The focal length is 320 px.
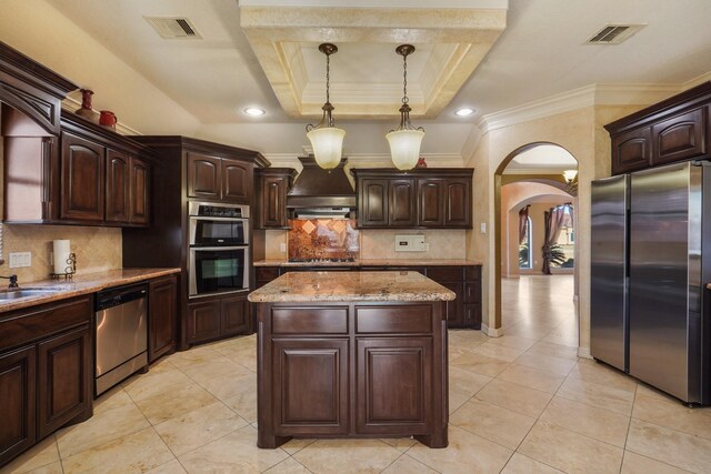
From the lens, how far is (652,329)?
273 centimetres

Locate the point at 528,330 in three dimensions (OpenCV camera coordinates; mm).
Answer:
(2415, 1304, 4465)

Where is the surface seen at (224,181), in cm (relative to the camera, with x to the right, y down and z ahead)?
(-165, -70, 404)

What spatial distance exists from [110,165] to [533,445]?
4.09 metres

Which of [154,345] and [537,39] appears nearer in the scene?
[537,39]

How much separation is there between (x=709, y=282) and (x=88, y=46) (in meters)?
5.18

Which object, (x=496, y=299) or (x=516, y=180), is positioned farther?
(x=516, y=180)

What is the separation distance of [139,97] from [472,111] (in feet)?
12.5

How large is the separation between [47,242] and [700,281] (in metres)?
5.29

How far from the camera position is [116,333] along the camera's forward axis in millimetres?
2697

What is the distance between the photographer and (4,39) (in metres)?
2.17

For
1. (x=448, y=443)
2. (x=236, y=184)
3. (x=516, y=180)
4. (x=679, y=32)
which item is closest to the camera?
(x=448, y=443)

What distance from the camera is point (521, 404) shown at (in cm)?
250

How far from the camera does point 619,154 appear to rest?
10.6 feet

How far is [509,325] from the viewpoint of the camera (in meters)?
4.69

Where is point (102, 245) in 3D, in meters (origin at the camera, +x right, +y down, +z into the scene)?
(-2.67, 0.09, 3.38)

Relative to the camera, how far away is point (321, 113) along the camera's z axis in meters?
3.84

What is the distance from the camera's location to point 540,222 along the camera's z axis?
10836 millimetres

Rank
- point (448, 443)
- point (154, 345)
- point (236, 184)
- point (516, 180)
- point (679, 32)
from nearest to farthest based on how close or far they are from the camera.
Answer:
point (448, 443) < point (679, 32) < point (154, 345) < point (236, 184) < point (516, 180)

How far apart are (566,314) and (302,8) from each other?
5762 mm

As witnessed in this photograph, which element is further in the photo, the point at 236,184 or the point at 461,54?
the point at 236,184

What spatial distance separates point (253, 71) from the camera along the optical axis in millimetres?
3105

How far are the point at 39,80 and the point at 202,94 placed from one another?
174 cm
